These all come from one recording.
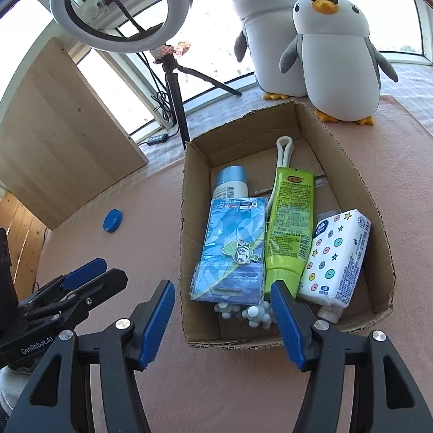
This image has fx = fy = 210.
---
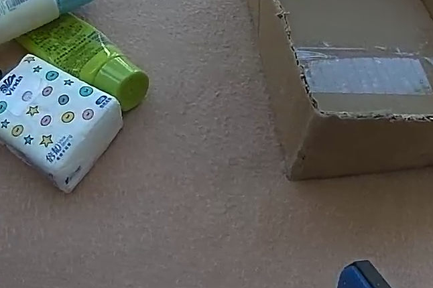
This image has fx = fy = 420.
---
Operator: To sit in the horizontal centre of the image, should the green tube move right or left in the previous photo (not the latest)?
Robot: Left
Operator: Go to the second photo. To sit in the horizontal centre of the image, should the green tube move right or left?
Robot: Right
